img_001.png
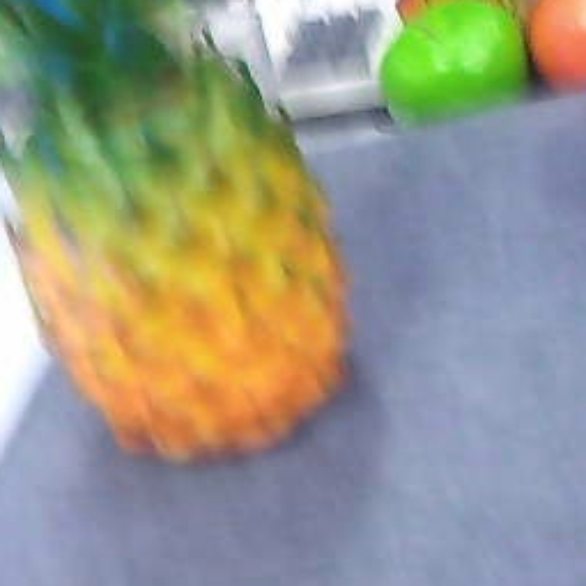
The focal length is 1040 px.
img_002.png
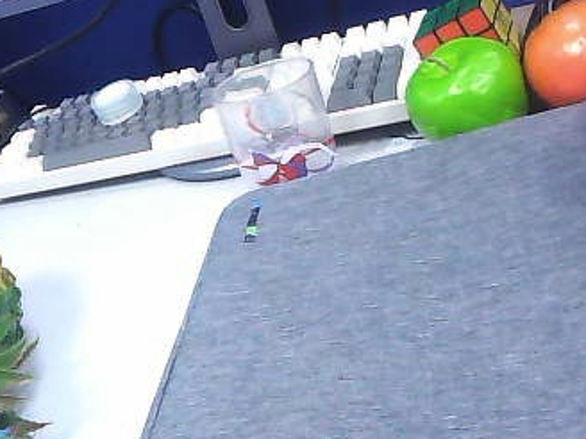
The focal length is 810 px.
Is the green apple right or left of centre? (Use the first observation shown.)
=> right
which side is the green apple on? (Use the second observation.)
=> right
